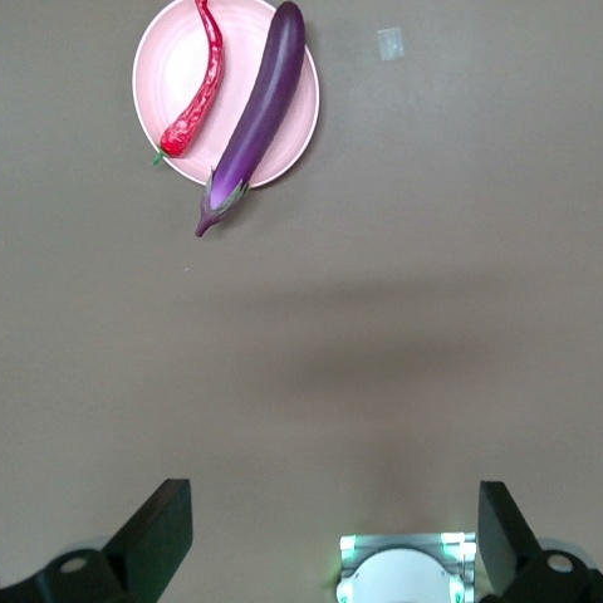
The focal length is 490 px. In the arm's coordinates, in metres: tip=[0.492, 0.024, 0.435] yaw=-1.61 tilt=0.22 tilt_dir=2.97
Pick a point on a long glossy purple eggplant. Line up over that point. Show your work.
Long glossy purple eggplant: pixel (284, 49)
Spot straight below the gripper: (369, 247)
Offset right in the image ≈ -0.076 m
Offset up in the image ≈ 0.206 m
Image right, in the arm's axes = (cos(yaw), sin(yaw)) = (cos(-1.61), sin(-1.61)) = (-0.039, -0.999)
Image up, in the arm's axes = (-sin(yaw), cos(yaw)) = (0.999, -0.039)
Move = offset right × image right + offset up × image up = -0.076 × (-0.039, -0.999) + 0.206 × (0.999, -0.039) = (0.209, 0.068) m
Target = tip + move = (0.492, 0.024) + (0.209, 0.068) = (0.701, 0.092) m
Length of the move = √(0.209² + 0.068²) = 0.220 m
Lined up to begin with (within 0.02 m)? 0.220 ≥ 0.02, so no
